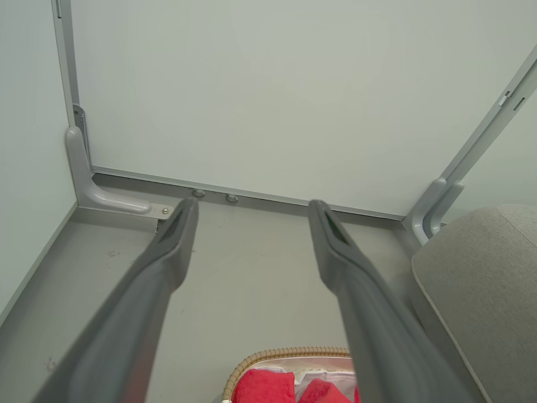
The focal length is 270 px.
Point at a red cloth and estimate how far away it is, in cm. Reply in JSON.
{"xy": [265, 387], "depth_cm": 34.2}
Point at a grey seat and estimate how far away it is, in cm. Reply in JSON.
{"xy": [507, 295], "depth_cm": 42.3}
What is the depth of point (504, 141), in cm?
70.8
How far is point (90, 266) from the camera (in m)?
0.573
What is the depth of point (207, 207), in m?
0.795
